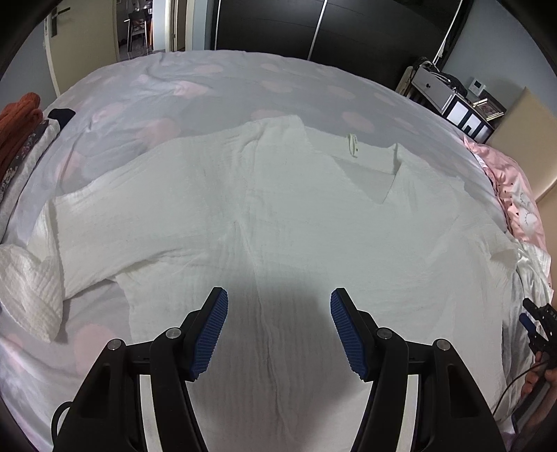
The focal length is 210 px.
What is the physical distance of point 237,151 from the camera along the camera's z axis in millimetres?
244

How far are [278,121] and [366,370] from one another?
295 millimetres

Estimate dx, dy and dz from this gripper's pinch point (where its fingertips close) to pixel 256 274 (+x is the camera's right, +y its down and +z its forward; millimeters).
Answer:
(-19, -3, 47)

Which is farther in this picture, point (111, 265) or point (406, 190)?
point (406, 190)

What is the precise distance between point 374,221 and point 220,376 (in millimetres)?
222

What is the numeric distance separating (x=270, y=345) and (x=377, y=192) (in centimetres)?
22.5

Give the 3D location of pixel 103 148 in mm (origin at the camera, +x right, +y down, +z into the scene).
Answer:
(-261, -130, 220)

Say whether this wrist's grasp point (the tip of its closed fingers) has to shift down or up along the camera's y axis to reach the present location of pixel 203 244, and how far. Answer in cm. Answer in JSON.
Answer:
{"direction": "up", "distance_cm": 2.7}

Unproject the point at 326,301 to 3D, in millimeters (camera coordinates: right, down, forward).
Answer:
(41, 57, 177)

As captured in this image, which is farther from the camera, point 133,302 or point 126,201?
point 126,201

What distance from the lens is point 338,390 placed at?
140mm

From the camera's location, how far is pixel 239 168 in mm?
231

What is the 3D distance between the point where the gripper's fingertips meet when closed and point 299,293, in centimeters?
5.1

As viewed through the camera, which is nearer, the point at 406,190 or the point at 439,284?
the point at 439,284

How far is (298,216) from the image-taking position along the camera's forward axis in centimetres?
21.4

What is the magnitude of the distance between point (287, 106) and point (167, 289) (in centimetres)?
34.3

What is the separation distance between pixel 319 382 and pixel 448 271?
22.4 centimetres

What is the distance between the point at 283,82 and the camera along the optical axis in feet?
1.282

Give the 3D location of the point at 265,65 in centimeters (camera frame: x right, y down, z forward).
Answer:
(-3.5, -46.3, 44.5)

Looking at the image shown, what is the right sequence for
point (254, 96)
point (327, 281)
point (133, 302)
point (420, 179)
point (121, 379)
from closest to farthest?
1. point (121, 379)
2. point (133, 302)
3. point (327, 281)
4. point (420, 179)
5. point (254, 96)

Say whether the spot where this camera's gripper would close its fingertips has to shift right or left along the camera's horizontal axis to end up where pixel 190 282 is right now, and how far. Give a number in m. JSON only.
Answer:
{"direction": "left", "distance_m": 0.071}

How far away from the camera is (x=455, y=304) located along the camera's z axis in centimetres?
20.0

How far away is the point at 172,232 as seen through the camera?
0.176 metres

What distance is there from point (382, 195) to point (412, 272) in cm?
10.8

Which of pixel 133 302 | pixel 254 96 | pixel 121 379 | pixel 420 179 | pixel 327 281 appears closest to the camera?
pixel 121 379

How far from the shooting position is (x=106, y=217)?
17.5cm

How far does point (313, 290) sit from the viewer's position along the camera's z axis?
180 mm
